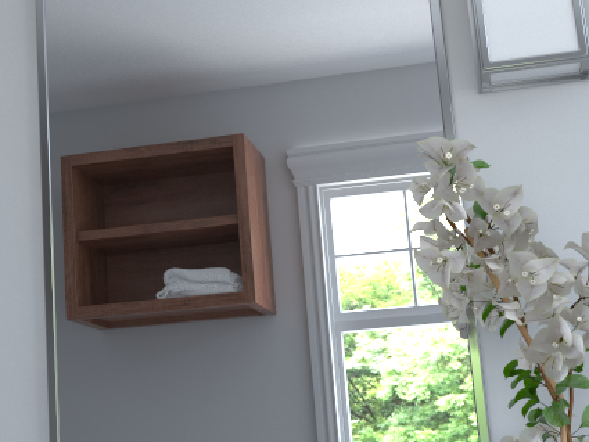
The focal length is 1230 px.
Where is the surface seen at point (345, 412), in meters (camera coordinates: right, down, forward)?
(0.08, 0.29, 1.91)

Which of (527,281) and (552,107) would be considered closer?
(527,281)

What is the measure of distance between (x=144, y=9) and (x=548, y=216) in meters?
0.75

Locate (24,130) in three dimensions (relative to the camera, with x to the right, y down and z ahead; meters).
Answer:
(-0.47, -0.16, 2.12)

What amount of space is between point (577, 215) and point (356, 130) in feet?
1.19

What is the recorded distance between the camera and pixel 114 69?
2080 millimetres

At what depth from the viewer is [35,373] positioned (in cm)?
203

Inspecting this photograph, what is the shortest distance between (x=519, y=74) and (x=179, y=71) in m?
0.55

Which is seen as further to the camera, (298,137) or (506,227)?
(298,137)

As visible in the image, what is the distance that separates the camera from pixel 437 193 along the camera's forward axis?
5.14ft

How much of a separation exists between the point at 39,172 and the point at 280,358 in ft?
1.76

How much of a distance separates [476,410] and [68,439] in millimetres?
645

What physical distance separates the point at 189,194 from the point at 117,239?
0.14 meters

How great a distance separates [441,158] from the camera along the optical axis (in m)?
1.59

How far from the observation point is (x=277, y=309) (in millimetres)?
1958

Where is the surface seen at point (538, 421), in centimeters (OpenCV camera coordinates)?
(33, 28, 174)

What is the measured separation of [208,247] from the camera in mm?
1997

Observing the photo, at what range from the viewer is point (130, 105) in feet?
6.77

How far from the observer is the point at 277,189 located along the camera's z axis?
1.99 meters

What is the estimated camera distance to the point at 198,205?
201 cm

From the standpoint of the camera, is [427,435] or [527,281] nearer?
[527,281]
